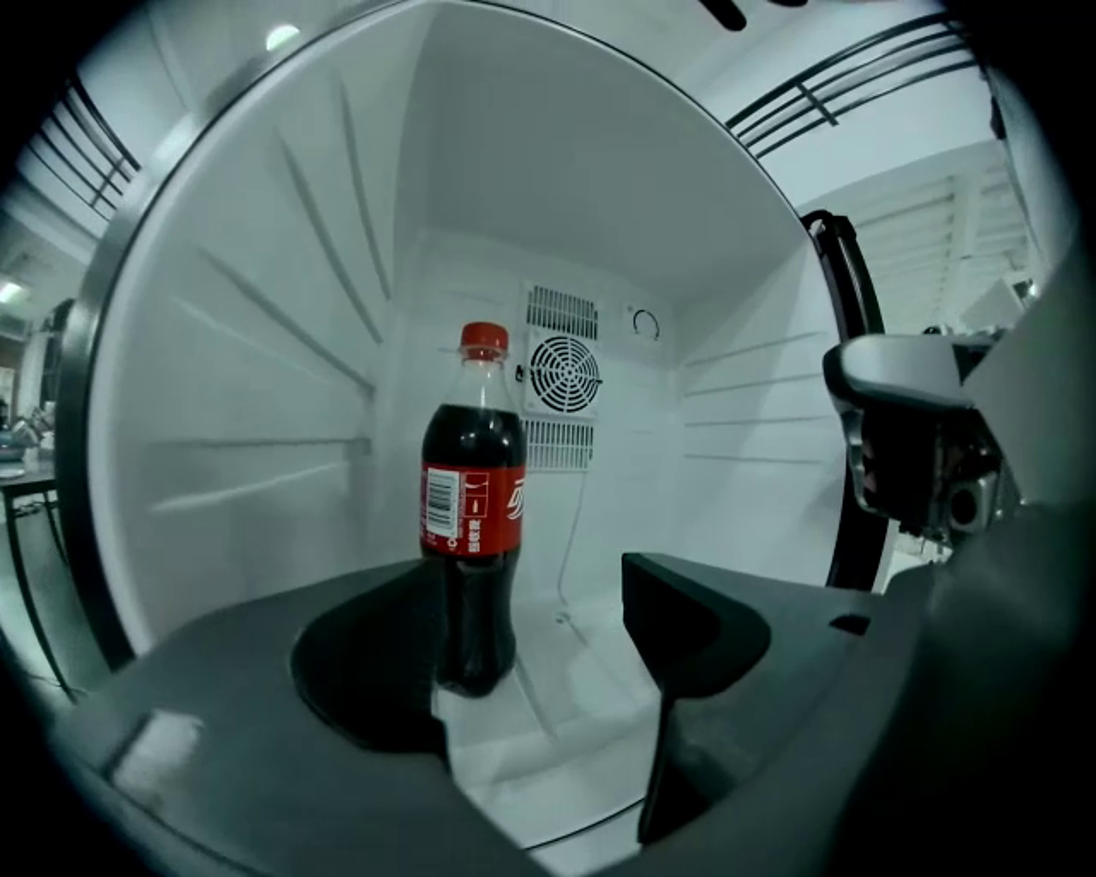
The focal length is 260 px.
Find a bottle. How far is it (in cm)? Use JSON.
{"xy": [473, 446], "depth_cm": 12.9}
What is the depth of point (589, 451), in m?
0.30
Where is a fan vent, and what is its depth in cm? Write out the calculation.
Pixel: (565, 375)
Edges: (552, 338), (576, 412)
Size in the image = √((576 − 552)² + (412 − 338)²) = 78 px
Physical size ≈ 8.5 cm
Depth = focal length × physical size ÷ size in the image = 260 × 8.5 ÷ 78 = 28.3 cm
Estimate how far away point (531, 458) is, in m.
0.27
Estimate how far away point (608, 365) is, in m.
0.31
